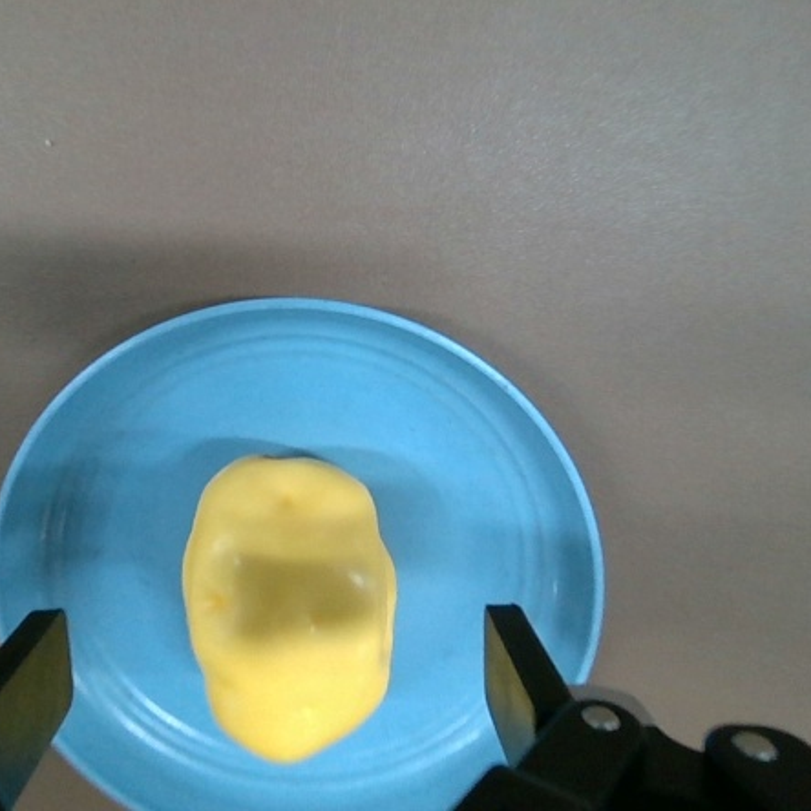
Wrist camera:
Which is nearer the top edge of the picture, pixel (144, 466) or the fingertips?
pixel (144, 466)

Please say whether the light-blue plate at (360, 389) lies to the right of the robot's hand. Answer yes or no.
yes

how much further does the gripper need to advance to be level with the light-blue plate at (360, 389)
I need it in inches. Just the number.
2.5

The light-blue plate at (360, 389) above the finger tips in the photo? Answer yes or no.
yes

